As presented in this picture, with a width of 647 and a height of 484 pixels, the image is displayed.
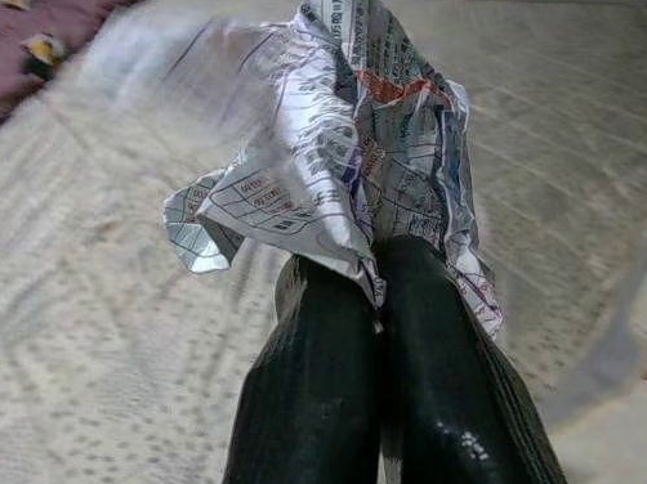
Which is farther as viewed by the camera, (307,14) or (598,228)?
(598,228)

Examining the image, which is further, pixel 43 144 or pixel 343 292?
pixel 43 144

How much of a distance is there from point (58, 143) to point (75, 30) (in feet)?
1.239

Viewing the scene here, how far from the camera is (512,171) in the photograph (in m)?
0.739

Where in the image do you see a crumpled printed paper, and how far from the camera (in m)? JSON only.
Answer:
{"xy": [340, 113], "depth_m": 0.096}

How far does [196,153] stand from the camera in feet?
2.474

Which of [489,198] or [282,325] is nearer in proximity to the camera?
[282,325]

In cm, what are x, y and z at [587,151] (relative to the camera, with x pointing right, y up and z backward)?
(39.8, 13.7, -78.3)

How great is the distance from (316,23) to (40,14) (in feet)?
3.907

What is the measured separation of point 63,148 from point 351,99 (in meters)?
0.776

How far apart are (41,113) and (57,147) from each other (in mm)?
116

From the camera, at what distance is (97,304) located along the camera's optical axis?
1.803 feet

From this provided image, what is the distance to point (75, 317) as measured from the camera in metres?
0.536

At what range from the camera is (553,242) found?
0.634 meters

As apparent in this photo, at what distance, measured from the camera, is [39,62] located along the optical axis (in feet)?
2.980

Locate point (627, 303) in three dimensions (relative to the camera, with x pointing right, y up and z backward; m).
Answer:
(0.256, -0.052, -0.441)

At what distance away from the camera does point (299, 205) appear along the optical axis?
82mm

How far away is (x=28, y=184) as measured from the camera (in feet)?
2.297
